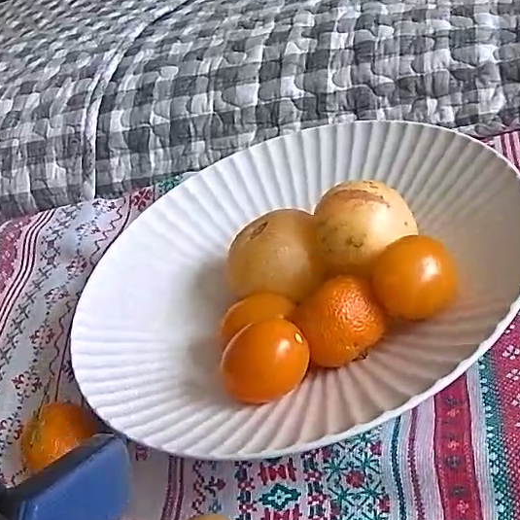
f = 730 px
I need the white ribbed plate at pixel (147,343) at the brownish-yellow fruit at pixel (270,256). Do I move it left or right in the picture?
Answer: Right
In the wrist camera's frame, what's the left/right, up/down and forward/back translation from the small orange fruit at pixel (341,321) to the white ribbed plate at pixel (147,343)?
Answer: Left 3.5 inches / down 0.5 inches / forward 1.7 inches
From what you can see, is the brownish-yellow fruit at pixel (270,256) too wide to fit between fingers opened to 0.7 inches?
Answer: Yes
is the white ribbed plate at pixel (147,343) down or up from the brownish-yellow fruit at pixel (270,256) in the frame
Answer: Down
